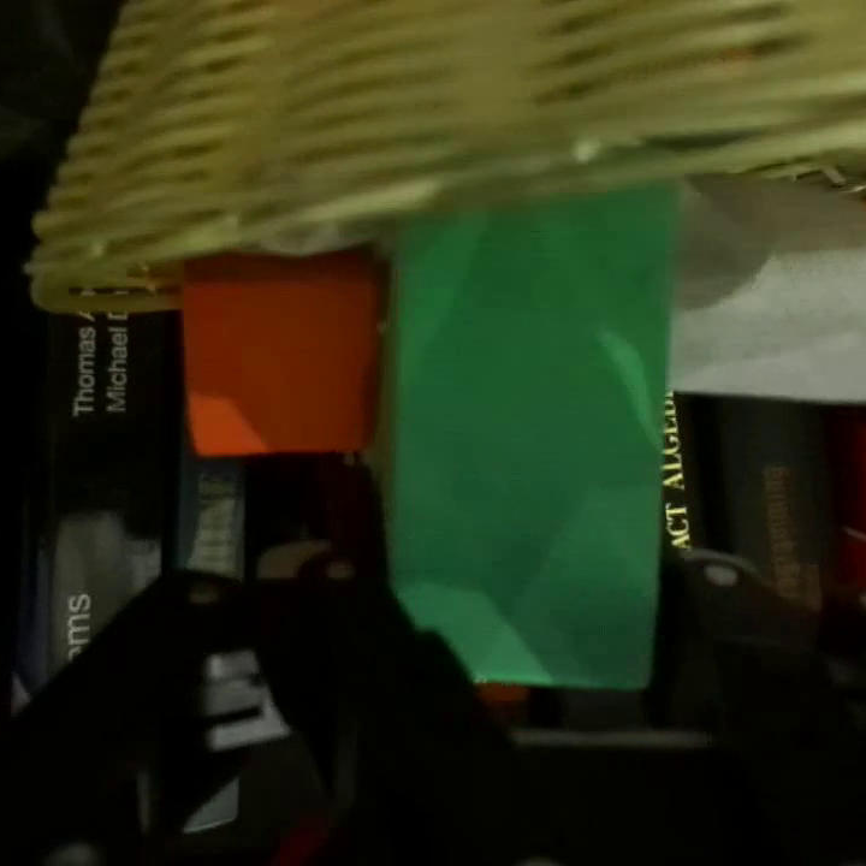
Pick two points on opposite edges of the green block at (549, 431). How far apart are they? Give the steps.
Real span ≈ 3.9 cm
Opposite edges: (392, 423), (659, 438)
Span in the image = √((659 - 392)² + (438 - 423)²) = 267 px
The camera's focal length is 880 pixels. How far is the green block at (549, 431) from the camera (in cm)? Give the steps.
Depth = focal length × real span / span in the image = 880 × 3.9 / 267 = 12.9 cm
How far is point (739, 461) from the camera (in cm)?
25.3
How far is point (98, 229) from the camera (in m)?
0.13
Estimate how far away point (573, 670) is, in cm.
13.3
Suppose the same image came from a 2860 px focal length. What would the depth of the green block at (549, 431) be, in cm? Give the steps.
Depth = focal length × real span / span in the image = 2860 × 3.9 / 267 = 41.8 cm
